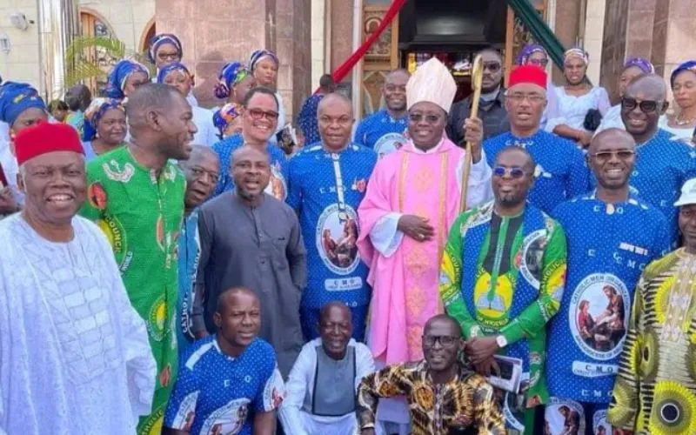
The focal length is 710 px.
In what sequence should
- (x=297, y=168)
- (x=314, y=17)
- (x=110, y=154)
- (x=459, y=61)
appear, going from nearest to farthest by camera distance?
(x=110, y=154), (x=297, y=168), (x=314, y=17), (x=459, y=61)

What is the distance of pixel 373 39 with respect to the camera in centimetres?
901

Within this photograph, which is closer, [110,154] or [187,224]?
[110,154]

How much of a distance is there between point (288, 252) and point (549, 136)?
5.08ft

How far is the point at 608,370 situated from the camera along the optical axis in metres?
3.19

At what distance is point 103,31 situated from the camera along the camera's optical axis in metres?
14.3

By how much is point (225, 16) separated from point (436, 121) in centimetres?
318

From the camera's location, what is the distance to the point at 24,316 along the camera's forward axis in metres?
2.15

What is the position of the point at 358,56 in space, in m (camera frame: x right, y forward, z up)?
(0.12, 8.84, 2.00)

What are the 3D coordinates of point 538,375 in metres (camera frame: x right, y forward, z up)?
(0.90, 3.39, -0.75)

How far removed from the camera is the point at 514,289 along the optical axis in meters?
3.34

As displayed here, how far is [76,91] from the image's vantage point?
7.35m

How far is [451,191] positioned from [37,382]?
2386mm

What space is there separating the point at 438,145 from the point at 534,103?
57 cm

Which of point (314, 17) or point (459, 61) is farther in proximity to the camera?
point (459, 61)

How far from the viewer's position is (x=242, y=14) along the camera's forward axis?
6.38 m

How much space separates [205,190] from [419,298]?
1.30 meters

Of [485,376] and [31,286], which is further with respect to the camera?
[485,376]

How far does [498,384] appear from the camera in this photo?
11.2 ft

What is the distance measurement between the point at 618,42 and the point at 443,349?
18.5 ft

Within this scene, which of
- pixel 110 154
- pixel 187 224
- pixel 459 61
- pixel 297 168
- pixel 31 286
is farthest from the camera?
pixel 459 61

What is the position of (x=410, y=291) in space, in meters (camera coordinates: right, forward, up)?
(0.34, 3.90, -0.40)

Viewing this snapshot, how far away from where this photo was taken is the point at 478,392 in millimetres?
3354
